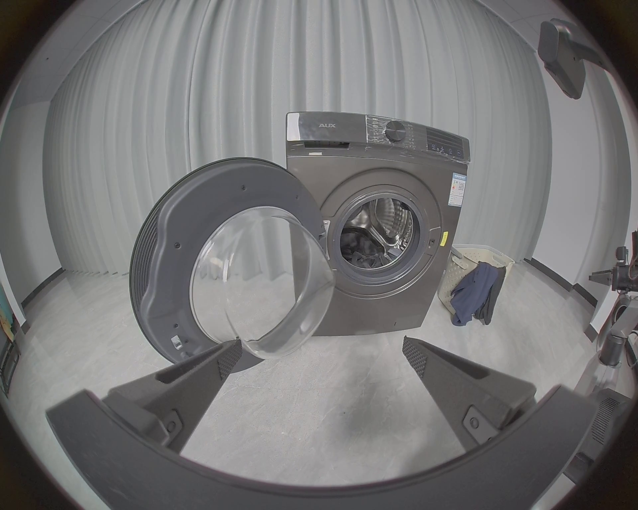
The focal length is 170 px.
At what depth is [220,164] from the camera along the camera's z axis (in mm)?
216

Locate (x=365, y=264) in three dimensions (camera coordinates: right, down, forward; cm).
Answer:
(20.4, 4.4, 75.2)

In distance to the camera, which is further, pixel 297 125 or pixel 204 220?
pixel 297 125

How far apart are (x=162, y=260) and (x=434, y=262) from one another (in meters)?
0.752

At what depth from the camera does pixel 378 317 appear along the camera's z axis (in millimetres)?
681

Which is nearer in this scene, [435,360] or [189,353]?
[435,360]

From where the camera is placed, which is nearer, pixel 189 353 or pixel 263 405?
pixel 189 353

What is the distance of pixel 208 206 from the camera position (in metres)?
0.210

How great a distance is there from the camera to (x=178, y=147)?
28.93 inches

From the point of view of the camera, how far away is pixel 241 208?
251mm

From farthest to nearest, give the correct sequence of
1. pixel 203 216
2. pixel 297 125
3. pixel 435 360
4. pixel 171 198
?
pixel 297 125 → pixel 203 216 → pixel 171 198 → pixel 435 360

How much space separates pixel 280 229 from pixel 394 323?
664 mm

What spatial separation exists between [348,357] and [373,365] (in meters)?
0.106

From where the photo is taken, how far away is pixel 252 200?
0.867 ft

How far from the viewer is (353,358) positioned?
63.6 centimetres

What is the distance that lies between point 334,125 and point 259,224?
0.338 m

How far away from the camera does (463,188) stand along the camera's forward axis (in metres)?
0.455

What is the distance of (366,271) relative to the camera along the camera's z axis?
0.658 metres

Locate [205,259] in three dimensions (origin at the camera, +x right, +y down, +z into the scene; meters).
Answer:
(-0.163, 0.008, 0.220)

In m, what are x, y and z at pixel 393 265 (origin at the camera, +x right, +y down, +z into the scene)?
(0.294, 0.043, 0.644)

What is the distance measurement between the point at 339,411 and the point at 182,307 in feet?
1.865

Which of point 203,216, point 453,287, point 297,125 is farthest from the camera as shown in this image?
point 453,287

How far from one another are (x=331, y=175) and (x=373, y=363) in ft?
2.313
